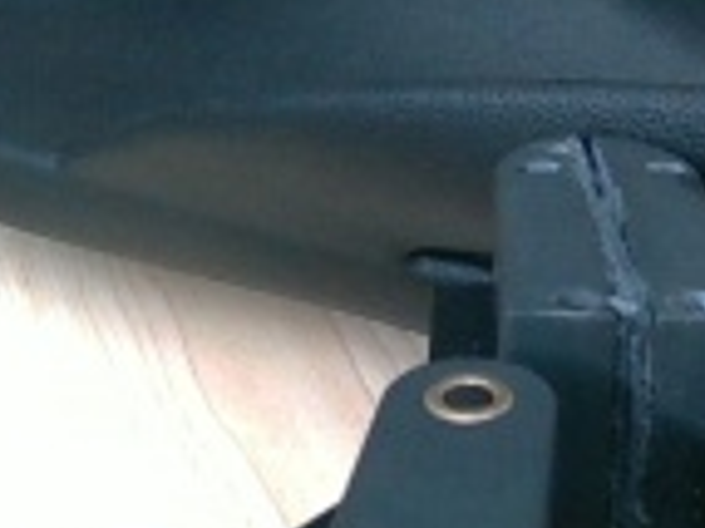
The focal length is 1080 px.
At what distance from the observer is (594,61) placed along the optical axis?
13.3cm

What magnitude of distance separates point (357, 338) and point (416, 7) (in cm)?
5.0

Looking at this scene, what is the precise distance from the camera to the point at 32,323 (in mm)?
187

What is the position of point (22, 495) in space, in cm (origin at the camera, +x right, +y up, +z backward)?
(-4.8, -3.4, -17.2)

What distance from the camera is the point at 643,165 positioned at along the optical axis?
0.298 feet

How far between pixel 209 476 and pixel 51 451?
0.027 metres

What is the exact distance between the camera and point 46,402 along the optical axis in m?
0.179

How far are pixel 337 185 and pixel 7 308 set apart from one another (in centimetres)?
8.9

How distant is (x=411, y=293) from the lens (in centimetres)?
13.5

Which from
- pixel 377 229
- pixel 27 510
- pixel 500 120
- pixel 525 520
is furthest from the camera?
pixel 27 510

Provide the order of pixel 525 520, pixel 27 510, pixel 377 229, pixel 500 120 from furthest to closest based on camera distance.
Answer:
pixel 27 510
pixel 377 229
pixel 500 120
pixel 525 520

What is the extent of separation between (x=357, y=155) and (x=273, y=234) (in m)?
0.032

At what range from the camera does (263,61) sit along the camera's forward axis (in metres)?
0.163

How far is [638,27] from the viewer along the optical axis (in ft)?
0.443

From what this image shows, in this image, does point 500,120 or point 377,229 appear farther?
point 377,229

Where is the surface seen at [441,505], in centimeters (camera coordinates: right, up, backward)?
(0.5, -1.4, -6.3)

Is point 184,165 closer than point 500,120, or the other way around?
point 500,120

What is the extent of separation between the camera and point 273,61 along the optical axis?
6.37 inches

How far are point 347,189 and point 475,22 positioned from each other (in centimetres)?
4.1

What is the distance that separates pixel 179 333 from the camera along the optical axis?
0.577ft

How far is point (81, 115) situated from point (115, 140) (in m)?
0.019

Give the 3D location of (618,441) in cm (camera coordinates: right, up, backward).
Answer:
(2.0, -1.3, -7.8)
